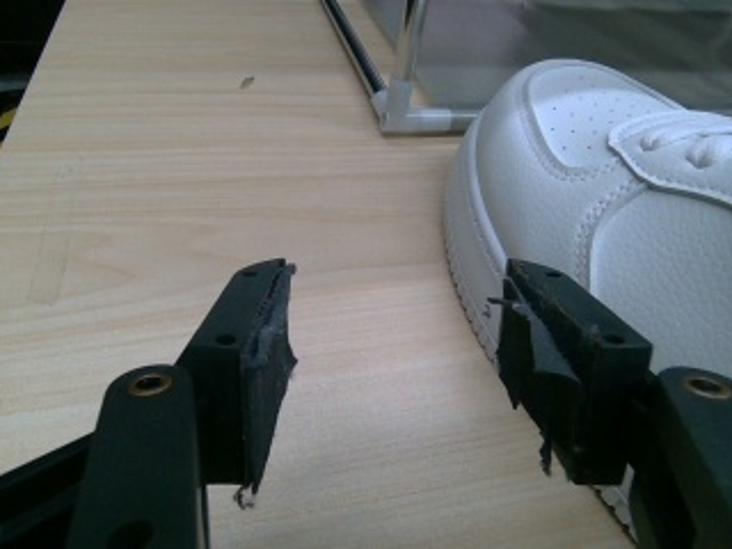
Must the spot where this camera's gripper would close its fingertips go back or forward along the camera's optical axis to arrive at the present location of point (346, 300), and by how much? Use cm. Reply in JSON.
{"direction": "forward", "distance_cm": 6.3}

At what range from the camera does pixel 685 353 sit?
4.37 inches

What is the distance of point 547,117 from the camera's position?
169mm

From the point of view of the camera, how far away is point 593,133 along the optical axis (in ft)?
0.513

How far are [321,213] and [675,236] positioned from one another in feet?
0.425

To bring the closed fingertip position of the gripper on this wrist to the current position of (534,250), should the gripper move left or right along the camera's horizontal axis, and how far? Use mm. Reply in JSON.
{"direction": "right", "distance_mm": 43}

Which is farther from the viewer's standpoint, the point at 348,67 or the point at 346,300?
the point at 348,67

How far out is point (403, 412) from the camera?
14.9cm

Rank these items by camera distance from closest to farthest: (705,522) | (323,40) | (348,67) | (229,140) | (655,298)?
(705,522) < (655,298) < (229,140) < (348,67) < (323,40)

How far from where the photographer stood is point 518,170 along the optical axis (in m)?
0.163

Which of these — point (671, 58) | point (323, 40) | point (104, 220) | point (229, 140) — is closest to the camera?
point (104, 220)

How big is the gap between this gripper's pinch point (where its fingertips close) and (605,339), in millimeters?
50

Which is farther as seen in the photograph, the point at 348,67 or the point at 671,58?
the point at 671,58

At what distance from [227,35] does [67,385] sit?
0.262 meters

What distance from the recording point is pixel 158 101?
256mm

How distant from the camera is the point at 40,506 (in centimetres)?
6.1

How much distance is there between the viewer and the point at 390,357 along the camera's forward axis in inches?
6.37

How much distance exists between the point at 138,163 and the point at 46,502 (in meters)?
0.184

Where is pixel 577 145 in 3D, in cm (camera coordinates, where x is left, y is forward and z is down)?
(-6.5, 15.5, -4.0)

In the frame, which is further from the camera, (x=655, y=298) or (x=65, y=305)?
(x=65, y=305)

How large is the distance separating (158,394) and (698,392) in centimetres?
7.1

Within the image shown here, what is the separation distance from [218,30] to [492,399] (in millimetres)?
297

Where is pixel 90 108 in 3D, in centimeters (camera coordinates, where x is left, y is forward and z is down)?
(13.8, 24.4, -8.3)

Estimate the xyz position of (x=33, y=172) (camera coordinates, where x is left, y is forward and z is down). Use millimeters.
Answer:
(140, 205, -43)

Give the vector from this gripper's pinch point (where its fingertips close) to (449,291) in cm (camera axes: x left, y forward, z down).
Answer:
(-2.4, 7.2, -0.1)

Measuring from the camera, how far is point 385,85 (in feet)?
0.907

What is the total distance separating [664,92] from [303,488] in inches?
13.30
